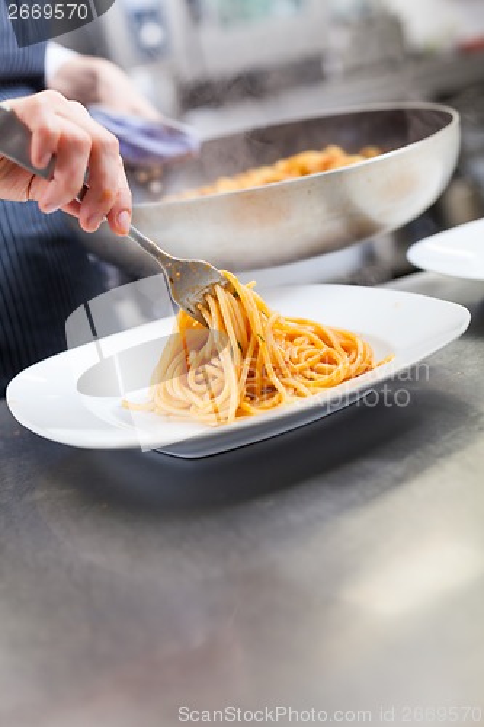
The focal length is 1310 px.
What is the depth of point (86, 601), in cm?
75.1
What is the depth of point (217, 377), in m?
0.927
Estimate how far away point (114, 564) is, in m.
0.775
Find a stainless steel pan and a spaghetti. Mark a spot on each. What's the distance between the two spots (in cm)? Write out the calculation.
Stainless steel pan: pixel (310, 197), depth ~ 102.3 cm
Spaghetti: pixel (247, 359), depth ~ 92.7 cm
Difference across the image ~ 13.7 cm
Depth difference = 102.3 - 92.7 = 9.6 cm
Distance = sqrt(difference across the image**2 + depth difference**2) = sqrt(13.7**2 + 9.6**2) = 16.7 cm
